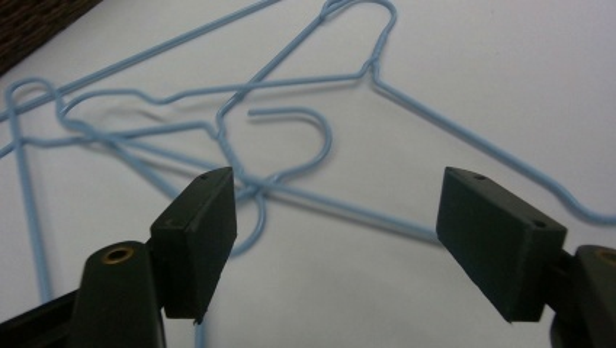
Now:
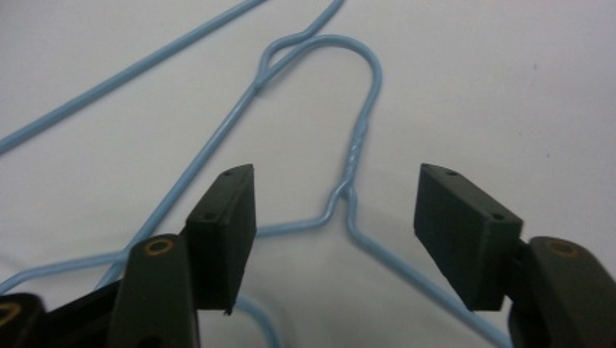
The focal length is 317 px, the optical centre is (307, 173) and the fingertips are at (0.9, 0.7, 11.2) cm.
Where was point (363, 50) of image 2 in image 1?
[386, 3]
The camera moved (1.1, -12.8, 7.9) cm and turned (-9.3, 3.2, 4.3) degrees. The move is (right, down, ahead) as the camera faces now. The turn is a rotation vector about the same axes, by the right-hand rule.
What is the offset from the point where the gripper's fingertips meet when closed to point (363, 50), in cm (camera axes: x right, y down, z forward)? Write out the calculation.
In image 1: (386, 3)
Lens distortion: small
Without the rotation = (386, 3) rotated by (9.3, -3.2, -4.3) degrees = (359, -73)
Shift in y = -73 - 50 = -123 px
Pixels from centre = -73 - 173 = -246 px
Depth = (focal length * move down - pixels from centre * move ahead) / shift = (317 * (-12.8) - (-246) * 7.9) / (-123) = (-4057.6 - (-1943.4)) / (-123) = -2114.2 / (-123) = 17.2 cm
Right of the camera = (x - centre x) * depth / focal length = (363 - 307) * 17.2 / 317 = 3.0 cm
Down from the camera = (y - centre y) * depth / focal length = (50 - 173) * 17.2 / 317 = -6.7 cm
From the fingertips = (right, down, depth) - fingertips = (3.0, -6.7, 17.2) - (0.9, 0.7, 11.2) = (2.1, -7.4, 6.0) cm
Is that point where the fingertips would close? no
